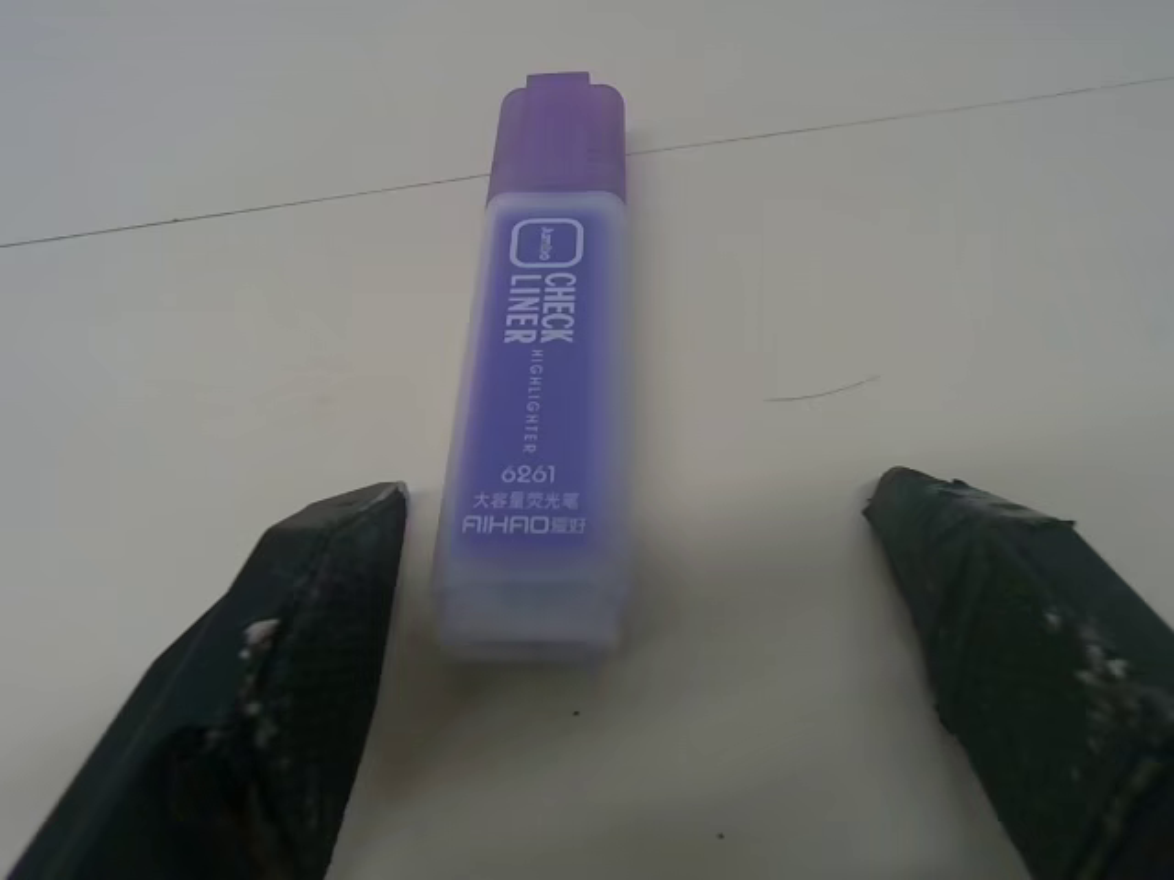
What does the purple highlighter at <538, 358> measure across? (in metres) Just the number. 0.023
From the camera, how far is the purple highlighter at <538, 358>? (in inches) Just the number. 3.8
